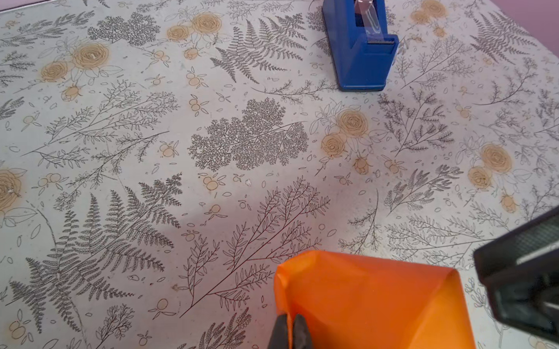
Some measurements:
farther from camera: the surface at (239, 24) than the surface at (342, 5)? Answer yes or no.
yes
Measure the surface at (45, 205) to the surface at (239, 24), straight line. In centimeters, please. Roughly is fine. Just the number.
29
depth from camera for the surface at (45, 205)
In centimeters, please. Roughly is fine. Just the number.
25
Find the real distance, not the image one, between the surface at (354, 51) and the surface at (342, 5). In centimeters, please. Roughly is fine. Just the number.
7
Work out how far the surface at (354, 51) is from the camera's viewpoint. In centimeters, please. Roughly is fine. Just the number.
29
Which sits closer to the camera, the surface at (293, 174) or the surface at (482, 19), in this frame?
surface at (293, 174)
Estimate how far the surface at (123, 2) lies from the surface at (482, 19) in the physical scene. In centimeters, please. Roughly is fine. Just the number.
54
